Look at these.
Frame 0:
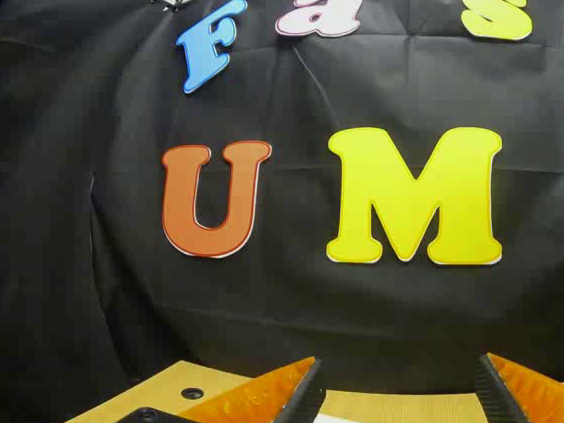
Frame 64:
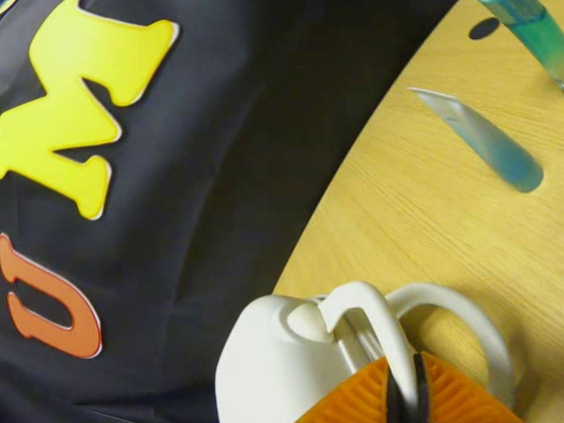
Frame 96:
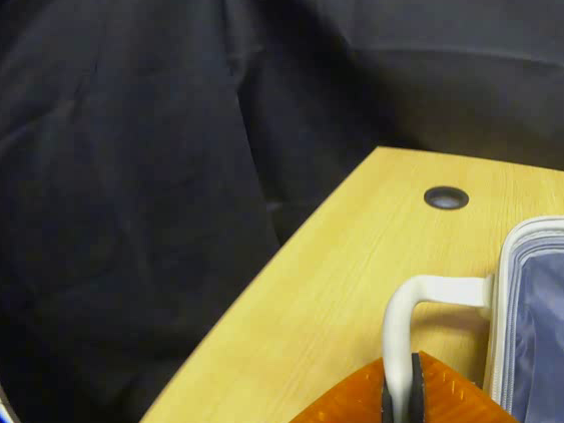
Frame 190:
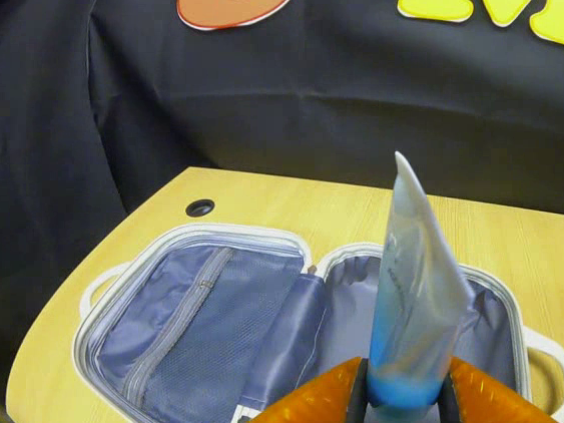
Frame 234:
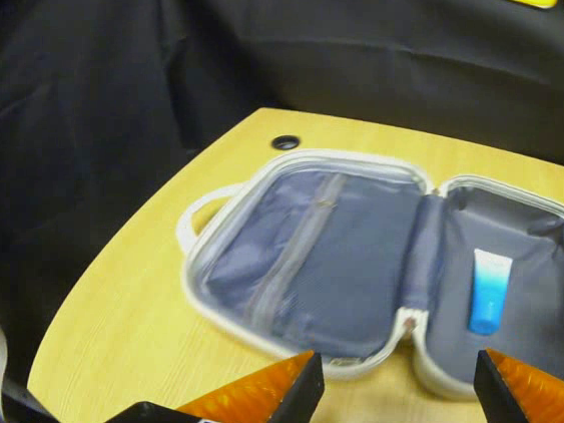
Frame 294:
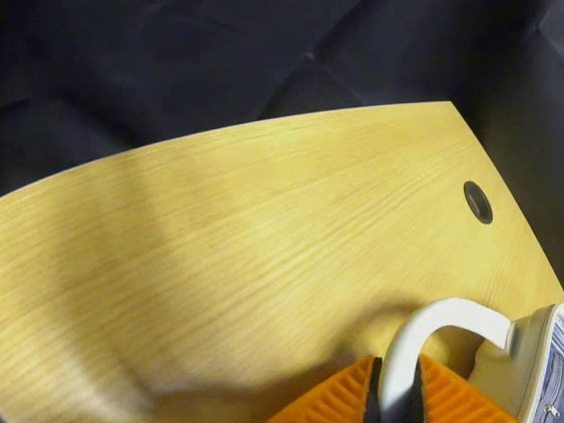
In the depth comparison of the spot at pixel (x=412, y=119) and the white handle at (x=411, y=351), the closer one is the white handle at (x=411, y=351).
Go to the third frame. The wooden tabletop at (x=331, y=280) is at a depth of 9.1 inches.
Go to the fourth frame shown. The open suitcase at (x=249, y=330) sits 10.9 inches from the camera.
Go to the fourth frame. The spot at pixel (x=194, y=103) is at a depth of 22.0 inches.
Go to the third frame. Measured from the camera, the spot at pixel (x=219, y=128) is 18.2 inches away.
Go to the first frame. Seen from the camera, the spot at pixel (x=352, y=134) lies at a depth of 22.5 inches.
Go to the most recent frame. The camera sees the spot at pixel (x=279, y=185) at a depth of 5.8 inches.
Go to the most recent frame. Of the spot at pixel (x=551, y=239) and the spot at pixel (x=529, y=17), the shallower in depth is the spot at pixel (x=529, y=17).
